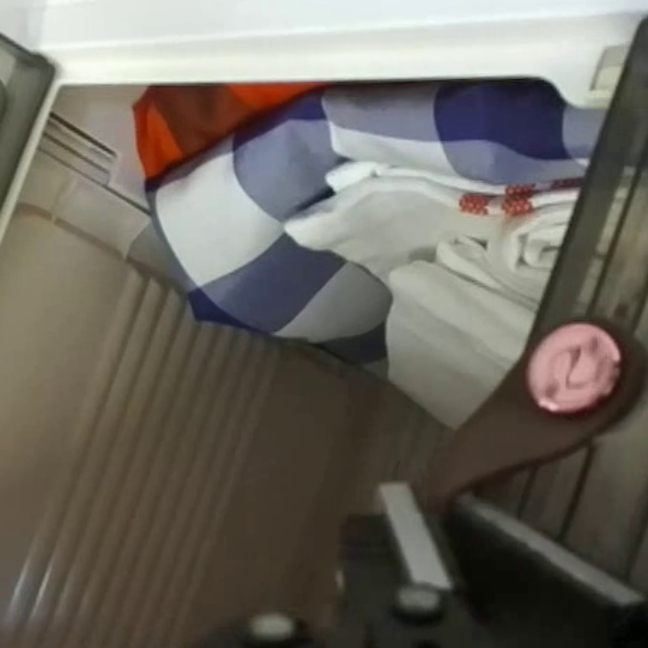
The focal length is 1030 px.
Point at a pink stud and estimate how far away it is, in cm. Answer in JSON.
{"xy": [575, 362], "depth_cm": 15.8}
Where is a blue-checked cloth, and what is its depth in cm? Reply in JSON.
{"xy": [493, 134], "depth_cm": 26.1}
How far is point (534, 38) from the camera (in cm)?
19.3
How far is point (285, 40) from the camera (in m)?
0.235
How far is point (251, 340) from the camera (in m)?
0.442
